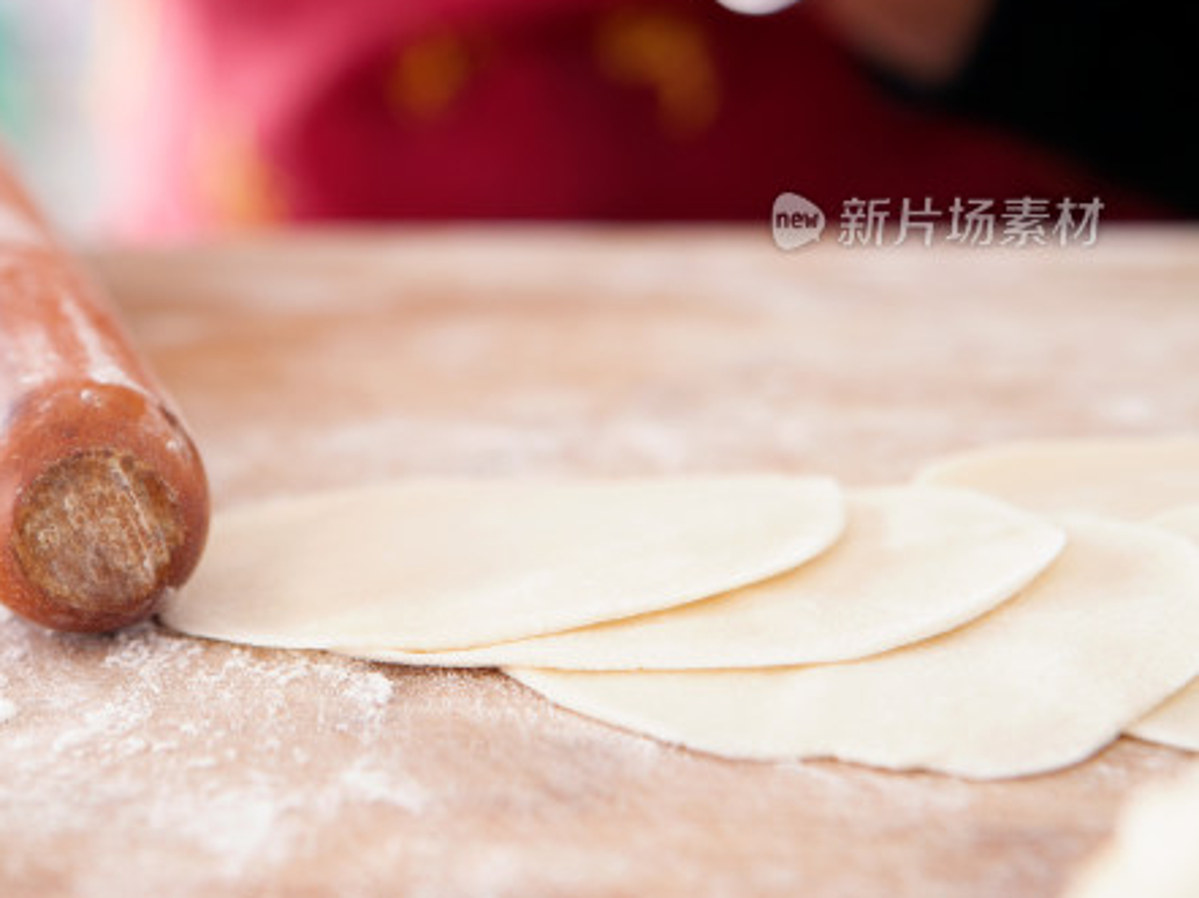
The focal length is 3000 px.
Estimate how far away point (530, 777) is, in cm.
31.5
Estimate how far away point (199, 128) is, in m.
0.625
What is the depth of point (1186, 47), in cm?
52.6
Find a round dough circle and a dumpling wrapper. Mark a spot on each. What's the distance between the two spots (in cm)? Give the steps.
Round dough circle: at (492, 557), depth ~ 35.2 cm
Dumpling wrapper: at (820, 598), depth ~ 34.2 cm
Difference in the image plane ~ 3.8 cm
Depth difference = 35.2 - 34.2 = 1.0 cm
Total distance = sqrt(difference in the image plane**2 + depth difference**2) = sqrt(3.8**2 + 1.0**2) = 3.9 cm
